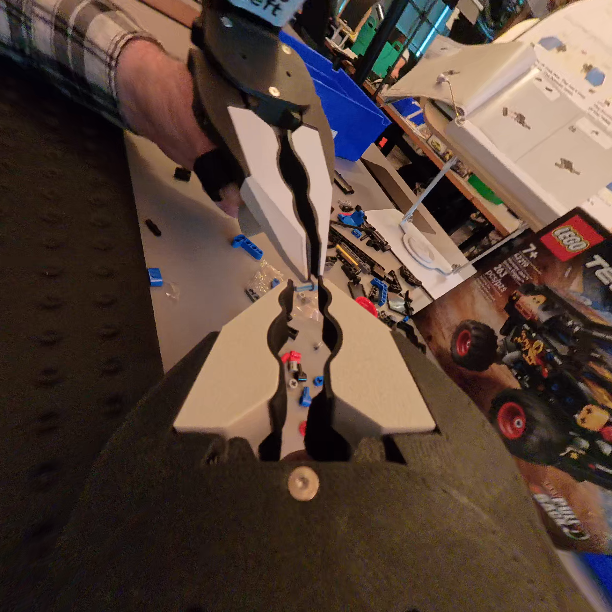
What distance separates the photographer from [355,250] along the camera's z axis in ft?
1.20

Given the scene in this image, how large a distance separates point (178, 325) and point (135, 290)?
3.6 centimetres

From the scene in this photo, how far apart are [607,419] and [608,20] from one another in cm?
57.0

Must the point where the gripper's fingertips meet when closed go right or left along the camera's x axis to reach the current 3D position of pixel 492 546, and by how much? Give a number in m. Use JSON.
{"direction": "right", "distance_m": 0.030}

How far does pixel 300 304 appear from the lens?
26.2 centimetres

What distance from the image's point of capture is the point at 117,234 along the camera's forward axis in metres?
0.18

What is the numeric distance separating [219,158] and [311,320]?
0.16 m

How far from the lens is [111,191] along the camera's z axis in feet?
0.66

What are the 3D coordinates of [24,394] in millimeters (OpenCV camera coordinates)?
(-128, 40, 116)

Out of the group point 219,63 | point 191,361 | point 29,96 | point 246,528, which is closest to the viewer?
point 246,528

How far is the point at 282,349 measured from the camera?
22.2 cm

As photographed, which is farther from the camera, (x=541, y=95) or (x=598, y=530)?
(x=541, y=95)

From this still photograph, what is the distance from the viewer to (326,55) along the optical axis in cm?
226.7

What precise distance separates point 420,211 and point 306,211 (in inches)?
23.83

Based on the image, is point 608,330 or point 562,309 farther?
point 562,309

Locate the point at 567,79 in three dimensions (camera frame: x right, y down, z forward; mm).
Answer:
(362, -313, 355)

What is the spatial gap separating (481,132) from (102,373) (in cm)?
48.7

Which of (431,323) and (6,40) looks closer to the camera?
(6,40)

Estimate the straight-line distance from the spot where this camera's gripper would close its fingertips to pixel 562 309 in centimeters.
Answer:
24.6

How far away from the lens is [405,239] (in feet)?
1.58

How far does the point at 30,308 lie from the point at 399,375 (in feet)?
0.60

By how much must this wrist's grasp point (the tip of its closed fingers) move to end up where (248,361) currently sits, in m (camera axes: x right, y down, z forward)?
(-0.019, 0.033, -0.071)

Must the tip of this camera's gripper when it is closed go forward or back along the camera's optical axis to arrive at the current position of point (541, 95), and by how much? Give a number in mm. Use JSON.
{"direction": "forward", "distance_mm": 197}

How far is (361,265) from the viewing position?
1.158 ft

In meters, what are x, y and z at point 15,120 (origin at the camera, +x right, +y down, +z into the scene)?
(-0.216, -0.138, 0.191)

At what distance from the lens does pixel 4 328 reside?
125mm

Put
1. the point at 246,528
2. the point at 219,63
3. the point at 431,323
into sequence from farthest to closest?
the point at 431,323, the point at 219,63, the point at 246,528
